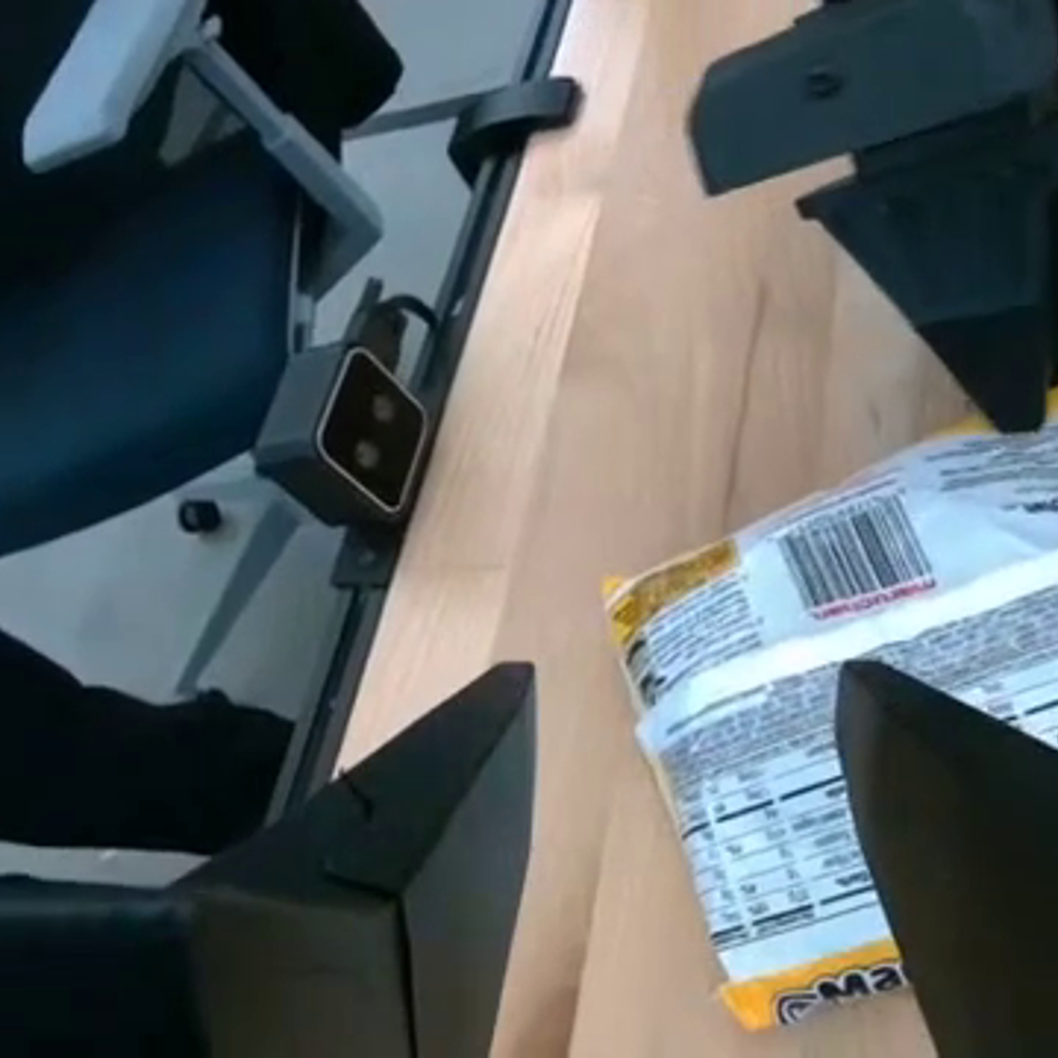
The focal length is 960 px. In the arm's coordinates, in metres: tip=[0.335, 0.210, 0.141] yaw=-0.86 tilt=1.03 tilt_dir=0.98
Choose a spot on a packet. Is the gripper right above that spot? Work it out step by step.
Packet: pixel (1030, 568)
Spot straight below the gripper: (859, 906)
Gap right in the image: about 0.047 m
Gap up in the image: about 0.064 m
Image right, in the arm's axes = (cos(yaw), sin(yaw)) = (cos(-0.86), sin(-0.86)) = (0.652, -0.758)
Image up, in the arm's axes = (-sin(yaw), cos(yaw)) = (0.758, 0.652)
Move = gap right * image right + gap up * image up = 0.047 * (0.652, -0.758) + 0.064 * (0.758, 0.652) = (0.079, 0.006) m
Target = tip + move = (0.335, 0.210) + (0.079, 0.006) = (0.414, 0.216) m
Length of the move = sqrt(0.079^2 + 0.006^2) = 0.079 m
Lined up (within 0.02 m)? 0.079 >= 0.02, so no
